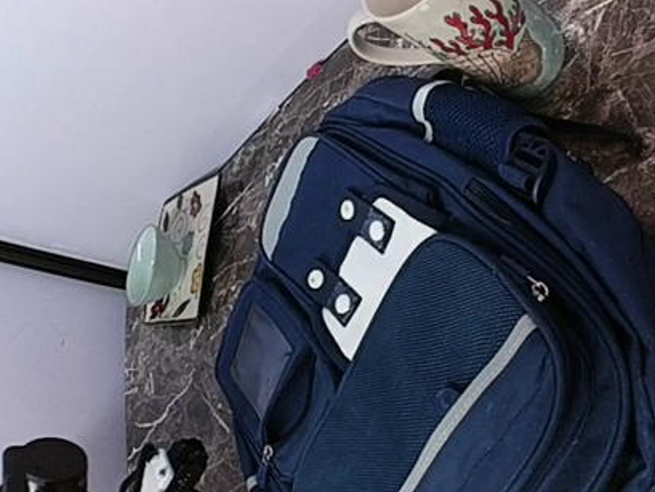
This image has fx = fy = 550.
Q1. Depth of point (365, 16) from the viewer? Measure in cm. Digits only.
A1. 37.3

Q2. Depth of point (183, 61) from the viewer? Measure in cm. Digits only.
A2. 66.5

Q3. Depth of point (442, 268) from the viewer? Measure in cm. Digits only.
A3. 30.9

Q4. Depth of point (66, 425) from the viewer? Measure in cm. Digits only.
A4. 86.0

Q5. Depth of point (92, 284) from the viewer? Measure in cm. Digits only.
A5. 103.9

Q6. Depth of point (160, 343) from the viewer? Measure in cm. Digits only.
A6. 82.7

